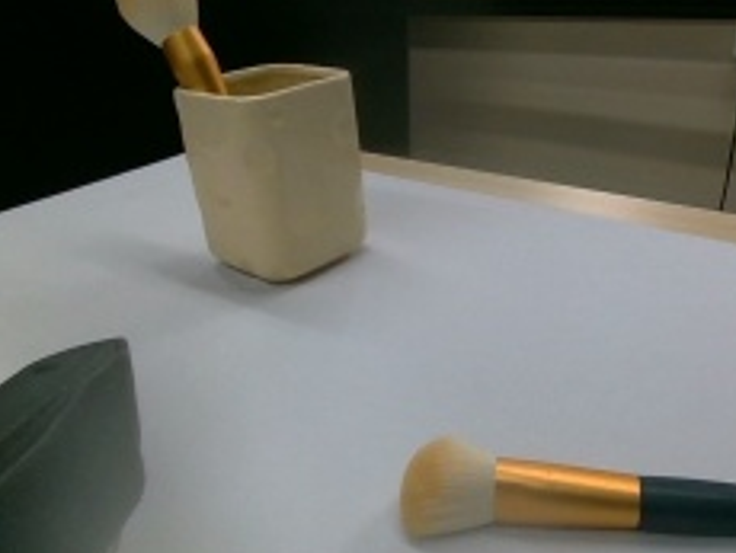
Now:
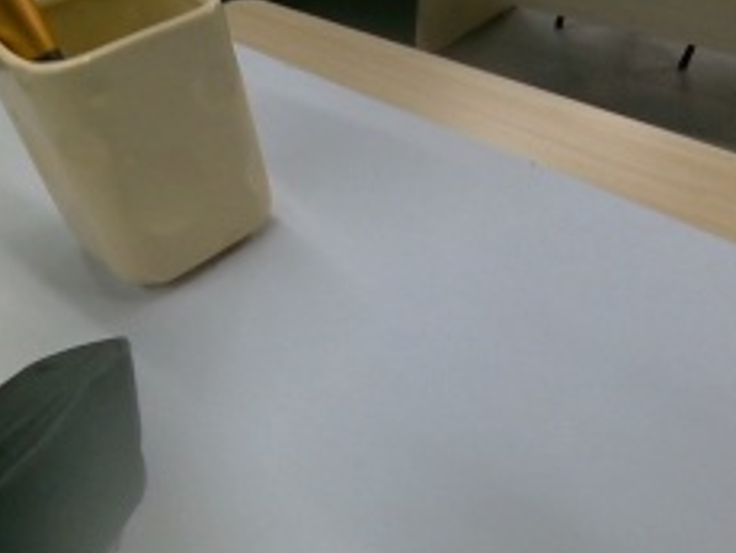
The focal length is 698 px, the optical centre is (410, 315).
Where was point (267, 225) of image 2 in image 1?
[361, 250]
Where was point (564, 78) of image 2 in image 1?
hidden
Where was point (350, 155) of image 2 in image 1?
[415, 211]
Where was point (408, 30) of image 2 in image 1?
hidden
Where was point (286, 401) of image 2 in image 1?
[406, 333]
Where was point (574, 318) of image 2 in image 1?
[610, 281]
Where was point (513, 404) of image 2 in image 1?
[578, 324]
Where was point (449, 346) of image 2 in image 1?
[522, 300]
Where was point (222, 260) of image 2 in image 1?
[331, 268]
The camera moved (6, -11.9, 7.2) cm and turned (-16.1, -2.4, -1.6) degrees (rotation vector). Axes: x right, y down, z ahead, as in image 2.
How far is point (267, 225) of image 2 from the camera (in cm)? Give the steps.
Same point in image 1: (361, 250)
Lens distortion: small
Corrected for the turn = (361, 250) rotated by (16.1, 2.4, 1.6) degrees = (393, 40)
Parallax in y = 40 - 225 = -185 px
Pixels from centre = 40 - 315 = -275 px
Depth = (focal length * move down - pixels from centre * move ahead) / parallax = (698 * (-11.9) - (-275) * 7.2) / (-185) = (-8306.2 - (-1980)) / (-185) = -6326.2 / (-185) = 34.2 cm
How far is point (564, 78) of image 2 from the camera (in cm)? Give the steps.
Same point in image 1: hidden, so can't triangulate
Depth by eye ~ 172.0 cm
